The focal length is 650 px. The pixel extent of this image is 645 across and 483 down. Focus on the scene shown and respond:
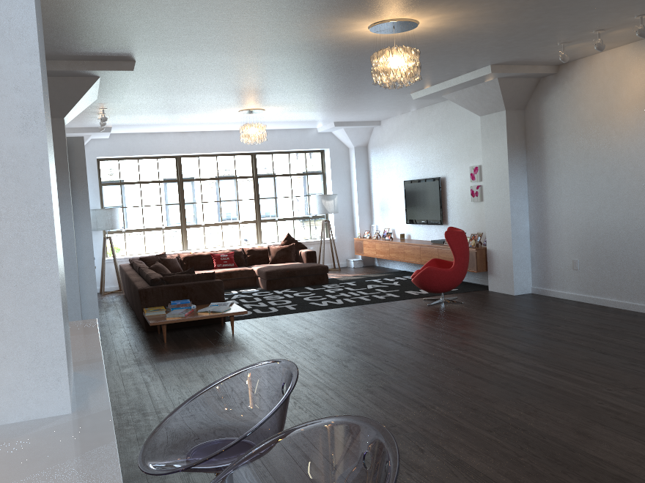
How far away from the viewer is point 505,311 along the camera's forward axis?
7893 mm

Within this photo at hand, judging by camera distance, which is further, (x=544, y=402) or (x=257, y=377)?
(x=544, y=402)

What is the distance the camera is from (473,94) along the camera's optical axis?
900 cm

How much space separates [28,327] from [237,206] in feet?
37.8

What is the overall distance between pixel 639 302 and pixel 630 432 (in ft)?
12.8

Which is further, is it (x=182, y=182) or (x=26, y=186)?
(x=182, y=182)

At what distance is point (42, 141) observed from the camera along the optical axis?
2072 millimetres

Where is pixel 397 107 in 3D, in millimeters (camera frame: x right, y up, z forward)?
(1294, 2317, 11190)

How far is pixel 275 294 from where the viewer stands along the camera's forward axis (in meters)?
10.5

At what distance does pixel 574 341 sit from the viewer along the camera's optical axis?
244 inches

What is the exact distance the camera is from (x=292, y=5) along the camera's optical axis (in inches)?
194

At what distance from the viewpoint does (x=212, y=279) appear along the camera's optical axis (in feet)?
27.5

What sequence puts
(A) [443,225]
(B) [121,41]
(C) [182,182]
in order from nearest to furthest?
(B) [121,41] < (A) [443,225] < (C) [182,182]

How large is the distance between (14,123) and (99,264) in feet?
35.4

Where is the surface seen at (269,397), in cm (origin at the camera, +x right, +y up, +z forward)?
(-17, -49, 206)

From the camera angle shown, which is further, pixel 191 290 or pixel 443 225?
pixel 443 225

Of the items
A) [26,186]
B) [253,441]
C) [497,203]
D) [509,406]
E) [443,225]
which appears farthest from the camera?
[443,225]

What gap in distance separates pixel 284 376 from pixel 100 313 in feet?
27.6

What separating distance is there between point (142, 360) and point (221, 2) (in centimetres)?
362

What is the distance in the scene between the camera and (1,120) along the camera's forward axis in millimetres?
2028

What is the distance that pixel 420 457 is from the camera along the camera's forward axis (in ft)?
12.2

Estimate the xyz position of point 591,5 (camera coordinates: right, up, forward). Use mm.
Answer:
(2271, 1999, 5495)

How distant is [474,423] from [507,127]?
220 inches
